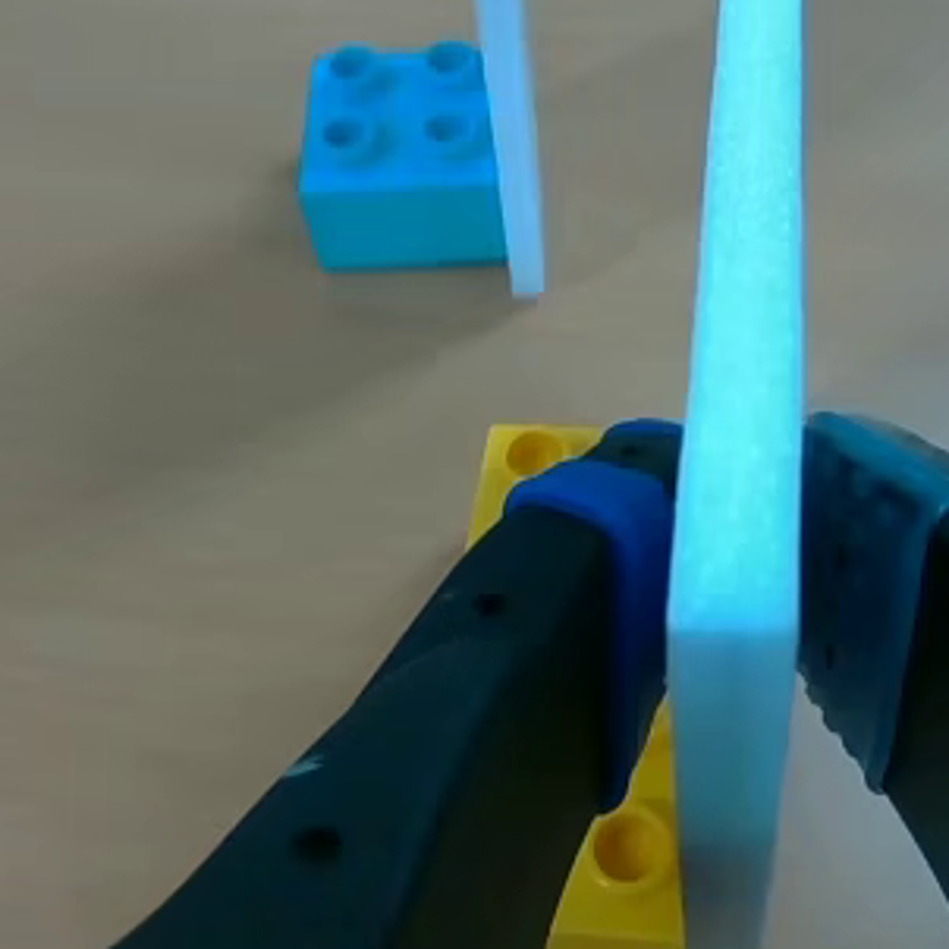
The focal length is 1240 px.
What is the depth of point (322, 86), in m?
0.198
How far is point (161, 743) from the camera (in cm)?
15.8
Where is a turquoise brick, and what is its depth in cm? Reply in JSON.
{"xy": [397, 180], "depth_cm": 18.6}
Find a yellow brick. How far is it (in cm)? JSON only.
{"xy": [620, 928], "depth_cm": 12.6}
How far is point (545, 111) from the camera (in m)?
0.224
